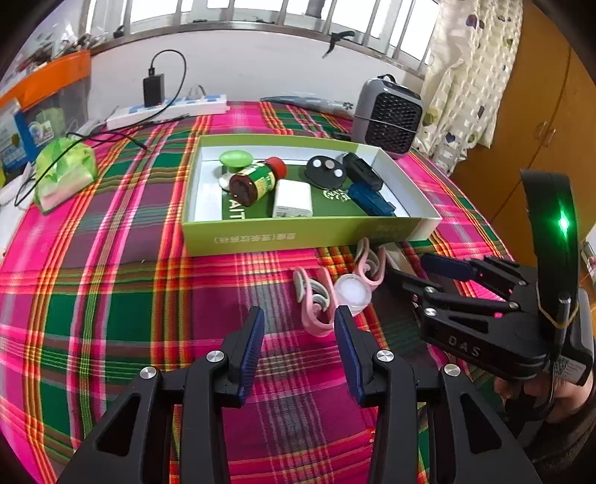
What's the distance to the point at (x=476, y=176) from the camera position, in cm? Roughly 77.9 cm.
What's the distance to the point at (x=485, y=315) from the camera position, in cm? Roughly 10.2 cm.
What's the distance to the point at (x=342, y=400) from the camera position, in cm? Roughly 11.7 cm.
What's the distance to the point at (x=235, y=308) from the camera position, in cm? Roughly 14.4 cm.
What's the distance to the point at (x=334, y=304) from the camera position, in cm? Roughly 14.2 cm.
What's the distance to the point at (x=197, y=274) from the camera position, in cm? Roughly 15.3 cm.
